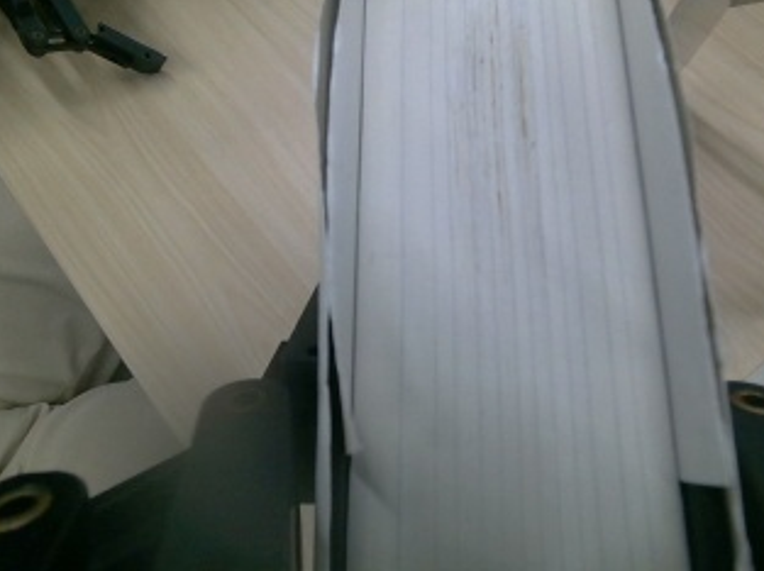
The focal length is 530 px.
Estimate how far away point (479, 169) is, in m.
0.077
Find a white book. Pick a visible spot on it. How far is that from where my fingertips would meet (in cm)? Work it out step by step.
Where the fingertips would meet: at (461, 308), depth ≈ 11.2 cm
White book: at (535, 418), depth ≈ 6.8 cm
Ahead = object depth - fingertip depth = 6.8 - 11.2 = -4.4 cm
Right of the fingertips ≈ 0.6 cm
Down from the fingertips ≈ 1.2 cm
Straight-line distance = √(ahead² + right² + down²) = √((-4.4)² + 0.6² + 1.2²) = 4.6 cm
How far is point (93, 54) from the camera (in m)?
0.360
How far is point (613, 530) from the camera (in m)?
0.065
